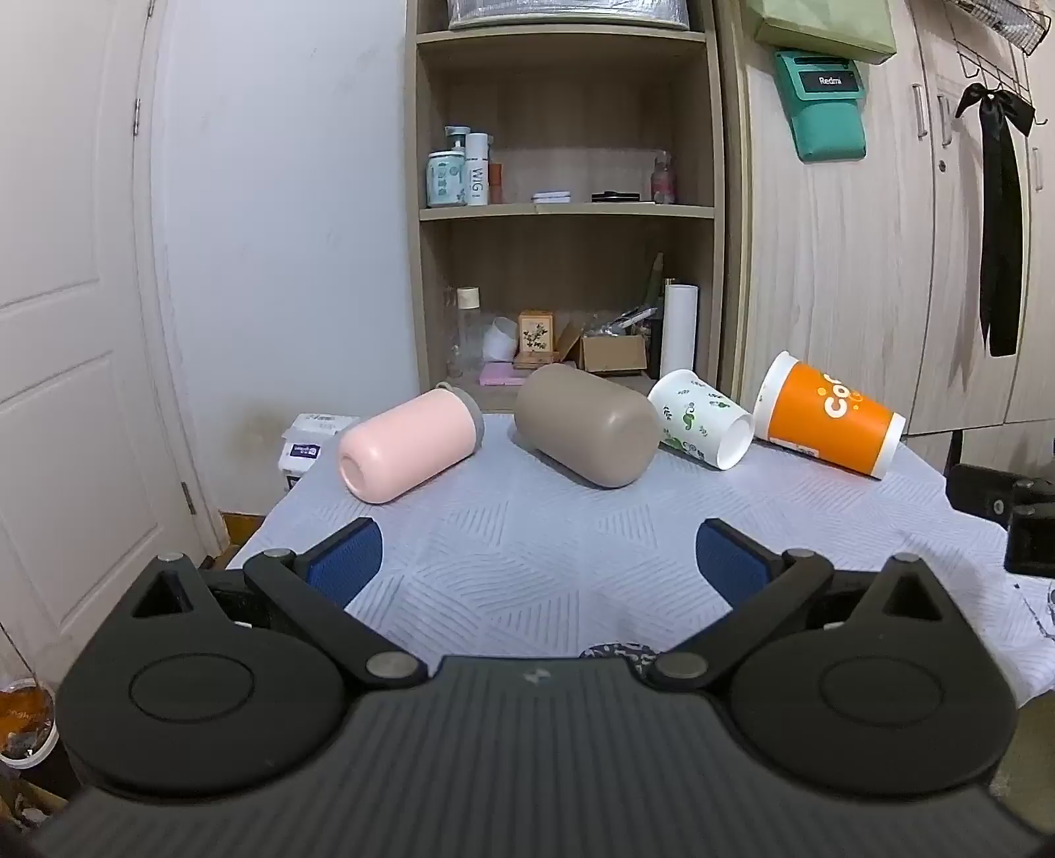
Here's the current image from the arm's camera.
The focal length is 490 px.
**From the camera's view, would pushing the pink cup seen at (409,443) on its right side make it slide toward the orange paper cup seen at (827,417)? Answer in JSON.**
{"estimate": "no"}

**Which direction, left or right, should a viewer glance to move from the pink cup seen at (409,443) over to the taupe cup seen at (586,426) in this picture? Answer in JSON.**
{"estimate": "right"}

